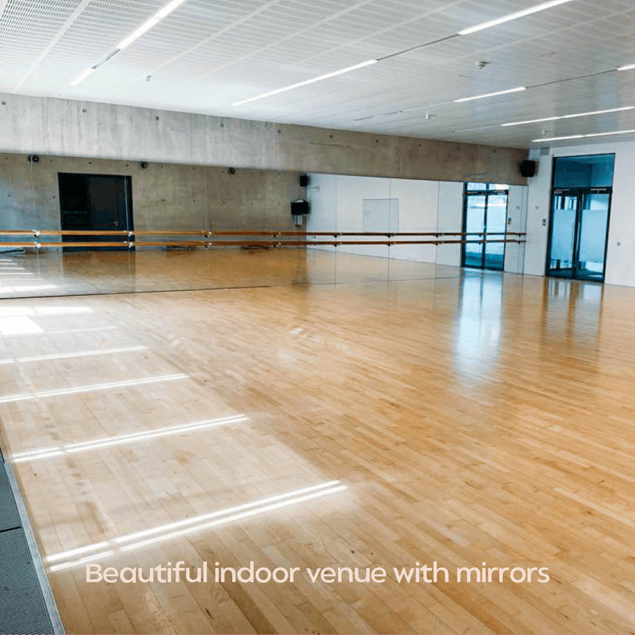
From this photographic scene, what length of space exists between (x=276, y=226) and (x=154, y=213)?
2.95 m

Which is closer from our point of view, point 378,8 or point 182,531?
point 182,531

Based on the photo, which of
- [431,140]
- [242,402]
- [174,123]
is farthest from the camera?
[431,140]

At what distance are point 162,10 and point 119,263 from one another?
22.0 feet

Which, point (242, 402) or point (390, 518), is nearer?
point (390, 518)

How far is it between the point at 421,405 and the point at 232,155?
843cm

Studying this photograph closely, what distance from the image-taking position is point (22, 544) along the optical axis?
2846 mm

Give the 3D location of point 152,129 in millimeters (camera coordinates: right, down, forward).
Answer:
(-3065, -3503, 11164)

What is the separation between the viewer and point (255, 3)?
5574mm

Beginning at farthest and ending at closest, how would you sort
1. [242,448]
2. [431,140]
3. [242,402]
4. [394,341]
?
[431,140] > [394,341] > [242,402] > [242,448]

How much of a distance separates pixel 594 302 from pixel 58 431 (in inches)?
406

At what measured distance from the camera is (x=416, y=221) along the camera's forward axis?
631 inches

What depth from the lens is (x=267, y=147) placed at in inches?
489

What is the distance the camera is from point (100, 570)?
2.69m

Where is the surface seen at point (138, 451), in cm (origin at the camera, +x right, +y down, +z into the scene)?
(-120, 89, 401)

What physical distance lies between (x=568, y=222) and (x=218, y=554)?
51.2 ft

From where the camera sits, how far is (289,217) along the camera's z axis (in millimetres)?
13945

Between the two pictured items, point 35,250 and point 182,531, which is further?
point 35,250

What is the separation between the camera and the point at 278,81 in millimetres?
8797

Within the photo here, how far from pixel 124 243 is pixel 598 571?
10692 millimetres

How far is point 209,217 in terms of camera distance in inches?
501

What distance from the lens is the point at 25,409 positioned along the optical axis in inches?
189

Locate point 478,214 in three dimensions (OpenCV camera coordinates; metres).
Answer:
(4.69, -2.99, 17.47)
